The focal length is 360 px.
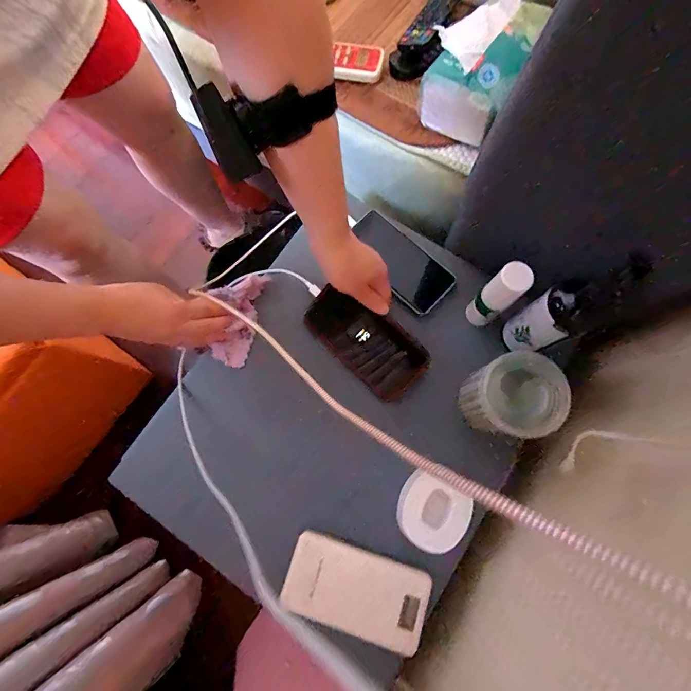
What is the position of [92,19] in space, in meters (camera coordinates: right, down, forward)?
(-0.302, -0.390, 0.435)

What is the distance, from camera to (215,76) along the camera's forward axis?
0.605 m

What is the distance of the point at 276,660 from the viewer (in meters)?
0.719

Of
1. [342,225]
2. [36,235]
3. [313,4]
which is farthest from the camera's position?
[36,235]

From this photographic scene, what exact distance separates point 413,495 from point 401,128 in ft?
1.660

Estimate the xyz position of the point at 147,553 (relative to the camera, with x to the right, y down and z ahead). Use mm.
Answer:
(-430, 453, 791)

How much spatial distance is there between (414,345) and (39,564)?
78.5cm

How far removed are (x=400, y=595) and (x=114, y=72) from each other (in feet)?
2.461

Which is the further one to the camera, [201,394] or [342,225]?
[201,394]

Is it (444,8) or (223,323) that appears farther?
(444,8)

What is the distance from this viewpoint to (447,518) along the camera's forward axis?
413 millimetres

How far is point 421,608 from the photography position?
39.6 cm

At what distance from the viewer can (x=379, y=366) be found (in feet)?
1.526

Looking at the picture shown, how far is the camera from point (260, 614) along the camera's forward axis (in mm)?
783

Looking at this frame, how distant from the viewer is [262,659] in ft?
2.358

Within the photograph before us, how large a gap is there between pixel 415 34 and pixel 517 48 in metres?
0.153

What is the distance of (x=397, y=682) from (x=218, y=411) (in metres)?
0.361

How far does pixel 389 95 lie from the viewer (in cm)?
53.9

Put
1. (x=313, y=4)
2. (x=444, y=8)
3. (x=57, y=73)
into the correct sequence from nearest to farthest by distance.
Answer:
(x=313, y=4)
(x=57, y=73)
(x=444, y=8)

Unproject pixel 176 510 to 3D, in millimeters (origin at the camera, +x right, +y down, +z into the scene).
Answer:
(-214, 209, 461)

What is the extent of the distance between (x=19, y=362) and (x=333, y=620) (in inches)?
27.73

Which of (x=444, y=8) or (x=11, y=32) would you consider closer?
(x=11, y=32)

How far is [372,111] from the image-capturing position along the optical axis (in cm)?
53.5
